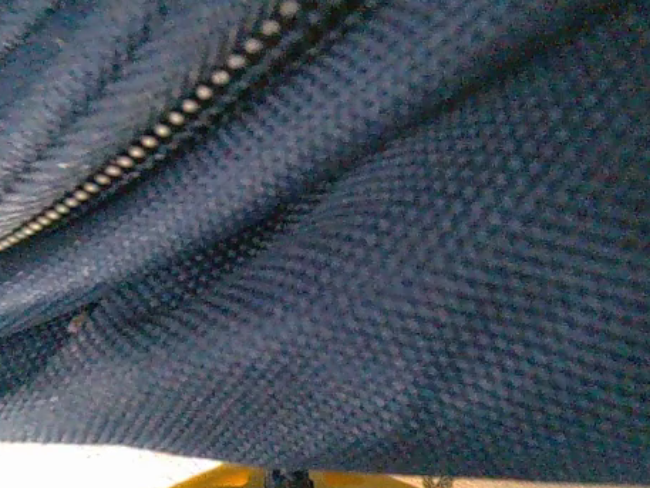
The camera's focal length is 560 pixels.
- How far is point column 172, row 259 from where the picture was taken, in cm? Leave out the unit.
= 6.7
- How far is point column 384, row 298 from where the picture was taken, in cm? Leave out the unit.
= 5.6
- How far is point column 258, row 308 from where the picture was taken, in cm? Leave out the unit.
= 6.0
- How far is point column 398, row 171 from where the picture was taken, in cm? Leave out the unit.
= 5.9
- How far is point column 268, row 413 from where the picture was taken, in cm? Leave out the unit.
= 6.1
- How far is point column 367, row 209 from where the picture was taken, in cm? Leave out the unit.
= 5.9
